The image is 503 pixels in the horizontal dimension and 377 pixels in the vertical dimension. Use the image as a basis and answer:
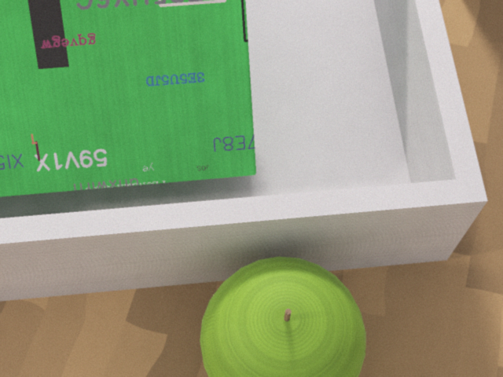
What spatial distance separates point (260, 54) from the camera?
1.530 ft

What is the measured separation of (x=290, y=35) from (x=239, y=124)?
4.55 inches

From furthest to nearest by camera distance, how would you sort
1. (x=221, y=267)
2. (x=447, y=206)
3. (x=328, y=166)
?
(x=328, y=166) → (x=221, y=267) → (x=447, y=206)

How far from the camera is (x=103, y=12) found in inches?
13.96

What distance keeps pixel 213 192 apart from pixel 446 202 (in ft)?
0.430

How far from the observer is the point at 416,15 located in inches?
15.57

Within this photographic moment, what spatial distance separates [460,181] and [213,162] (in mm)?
113

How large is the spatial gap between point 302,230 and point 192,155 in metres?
0.063

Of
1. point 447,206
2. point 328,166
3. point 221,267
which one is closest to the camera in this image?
point 447,206

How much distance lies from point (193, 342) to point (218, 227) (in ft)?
0.261

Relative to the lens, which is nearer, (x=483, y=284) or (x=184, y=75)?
(x=184, y=75)

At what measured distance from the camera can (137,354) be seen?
0.396 m

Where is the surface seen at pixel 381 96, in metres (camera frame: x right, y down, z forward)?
(0.073, -0.051, 0.456)

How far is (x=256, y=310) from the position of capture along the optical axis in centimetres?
33.7

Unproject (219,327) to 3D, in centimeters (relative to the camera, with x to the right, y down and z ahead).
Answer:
(-1.3, 5.9, 34.3)

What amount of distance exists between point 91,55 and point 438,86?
15.8cm

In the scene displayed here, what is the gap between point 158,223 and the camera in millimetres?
344

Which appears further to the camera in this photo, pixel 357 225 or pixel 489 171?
pixel 489 171

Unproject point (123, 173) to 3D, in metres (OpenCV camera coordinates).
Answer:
(-0.060, -0.007, 0.380)

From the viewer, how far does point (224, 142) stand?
379mm

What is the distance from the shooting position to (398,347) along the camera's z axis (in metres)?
0.399

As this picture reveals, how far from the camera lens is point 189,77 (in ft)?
1.205

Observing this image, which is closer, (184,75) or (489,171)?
(184,75)
